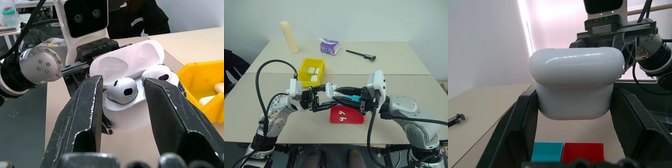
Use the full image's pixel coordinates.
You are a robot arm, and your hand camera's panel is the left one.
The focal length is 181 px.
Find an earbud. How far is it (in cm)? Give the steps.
Position in the image: (122, 90)
Opposite edges: (113, 101), (134, 80)
Size in pixels = √((134 − 113)² + (101 − 80)²) = 30 px
Actual size ≈ 1.8 cm
Depth = focal length × actual size / size in pixels = 181 × 1.8 / 30 = 10.9 cm
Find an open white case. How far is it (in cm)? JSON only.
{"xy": [127, 117], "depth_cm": 11.1}
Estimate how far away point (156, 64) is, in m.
0.120
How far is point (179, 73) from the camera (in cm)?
38.5
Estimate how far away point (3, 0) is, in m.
1.239
